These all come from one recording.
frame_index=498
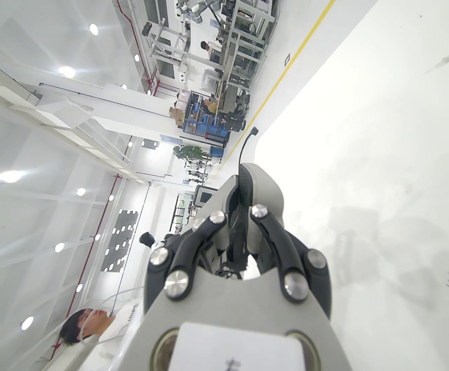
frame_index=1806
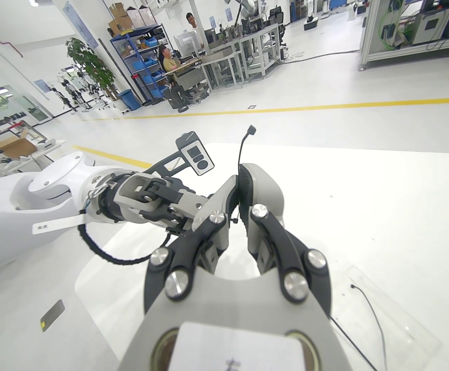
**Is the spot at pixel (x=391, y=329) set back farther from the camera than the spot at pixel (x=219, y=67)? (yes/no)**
no

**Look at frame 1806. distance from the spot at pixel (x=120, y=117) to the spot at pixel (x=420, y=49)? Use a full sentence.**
The actual distance between the spot at pixel (x=120, y=117) and the spot at pixel (x=420, y=49) is close to 6.35m.

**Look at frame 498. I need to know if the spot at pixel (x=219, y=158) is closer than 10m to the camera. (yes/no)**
yes

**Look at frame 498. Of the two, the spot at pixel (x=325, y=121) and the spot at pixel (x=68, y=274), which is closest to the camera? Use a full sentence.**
The spot at pixel (x=325, y=121) and the spot at pixel (x=68, y=274) differ in depth, and the closer of them is the spot at pixel (x=325, y=121).

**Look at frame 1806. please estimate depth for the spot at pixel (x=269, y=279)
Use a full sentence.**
The spot at pixel (x=269, y=279) lies at roughly 0.06m from the camera.

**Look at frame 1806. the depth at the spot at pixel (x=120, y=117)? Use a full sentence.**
The distance between the camera and the spot at pixel (x=120, y=117) comes out to 4.59m.

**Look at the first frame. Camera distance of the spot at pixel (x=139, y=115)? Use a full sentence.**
The distance from the camera to the spot at pixel (x=139, y=115) is 5.02m.

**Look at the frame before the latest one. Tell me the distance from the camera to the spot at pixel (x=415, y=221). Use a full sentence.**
Looking through the camera, the spot at pixel (x=415, y=221) is about 0.15m away.

